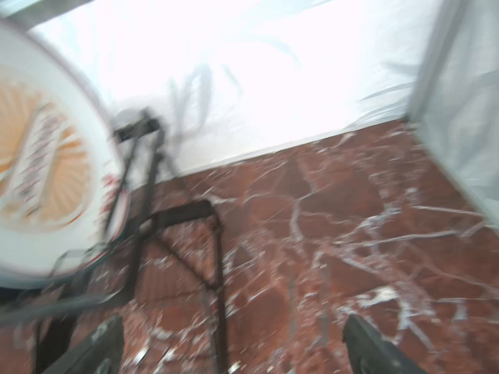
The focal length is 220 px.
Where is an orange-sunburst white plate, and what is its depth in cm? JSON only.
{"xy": [24, 169], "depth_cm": 19.7}
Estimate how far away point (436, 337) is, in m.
0.276
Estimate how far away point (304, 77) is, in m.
0.456
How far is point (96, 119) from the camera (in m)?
0.258
